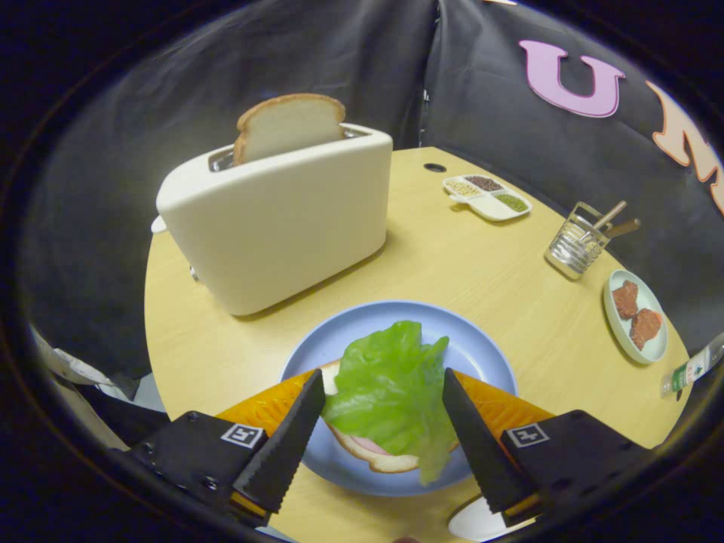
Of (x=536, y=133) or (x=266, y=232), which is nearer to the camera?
(x=266, y=232)

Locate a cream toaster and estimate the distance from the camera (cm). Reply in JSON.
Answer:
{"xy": [280, 227], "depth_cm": 18.8}

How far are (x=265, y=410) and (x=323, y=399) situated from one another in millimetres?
55

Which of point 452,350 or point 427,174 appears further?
point 427,174

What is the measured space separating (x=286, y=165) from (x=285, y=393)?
6.37 inches

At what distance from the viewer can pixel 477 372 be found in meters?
0.194

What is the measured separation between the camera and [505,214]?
0.368 metres

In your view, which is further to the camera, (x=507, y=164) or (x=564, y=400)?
(x=507, y=164)

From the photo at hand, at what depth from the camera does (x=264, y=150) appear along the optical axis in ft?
0.504

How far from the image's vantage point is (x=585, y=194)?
1.314 feet

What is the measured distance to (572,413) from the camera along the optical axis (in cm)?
5.3

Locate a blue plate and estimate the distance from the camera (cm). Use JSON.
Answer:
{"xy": [386, 317], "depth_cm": 23.0}

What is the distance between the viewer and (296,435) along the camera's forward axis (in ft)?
0.271

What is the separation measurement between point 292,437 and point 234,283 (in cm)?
16.2

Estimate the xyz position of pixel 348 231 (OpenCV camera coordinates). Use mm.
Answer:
(-14, -45, 240)

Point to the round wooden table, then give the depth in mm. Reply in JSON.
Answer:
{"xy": [492, 286], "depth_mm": 284}

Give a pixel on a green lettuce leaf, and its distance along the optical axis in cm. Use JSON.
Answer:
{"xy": [386, 385], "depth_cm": 14.2}

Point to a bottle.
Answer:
(699,362)

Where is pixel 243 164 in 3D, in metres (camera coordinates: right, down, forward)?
(-0.091, -0.091, 0.153)

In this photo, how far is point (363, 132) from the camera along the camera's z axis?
0.206m

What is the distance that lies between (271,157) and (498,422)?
0.224m

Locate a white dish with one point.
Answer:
(477, 521)

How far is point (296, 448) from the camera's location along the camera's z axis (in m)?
0.078
